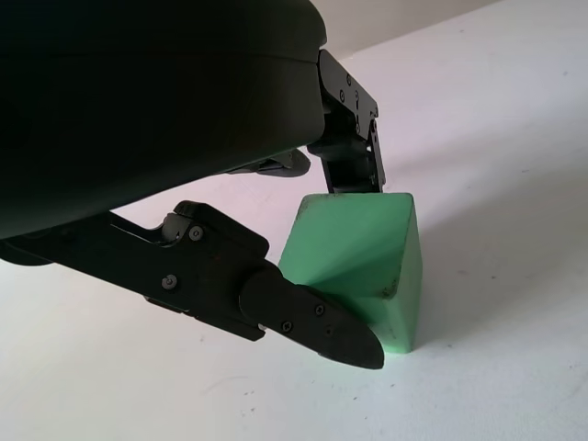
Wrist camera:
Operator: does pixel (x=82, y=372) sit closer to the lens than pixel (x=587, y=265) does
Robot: no
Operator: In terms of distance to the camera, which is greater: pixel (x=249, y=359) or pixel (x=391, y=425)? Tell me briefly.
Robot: Pixel (x=249, y=359), I'd say.
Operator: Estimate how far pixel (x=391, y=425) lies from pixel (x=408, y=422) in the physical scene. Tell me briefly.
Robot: Around 0.6 cm.
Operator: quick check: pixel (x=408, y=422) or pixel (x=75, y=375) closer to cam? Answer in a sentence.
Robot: That's pixel (x=408, y=422).
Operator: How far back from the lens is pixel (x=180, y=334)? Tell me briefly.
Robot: Looks like 19.5 cm.
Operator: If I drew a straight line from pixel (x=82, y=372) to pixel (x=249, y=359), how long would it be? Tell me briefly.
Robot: Roughly 10.3 cm in a straight line.
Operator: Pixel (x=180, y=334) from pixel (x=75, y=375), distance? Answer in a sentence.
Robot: It comes to 6.6 cm.
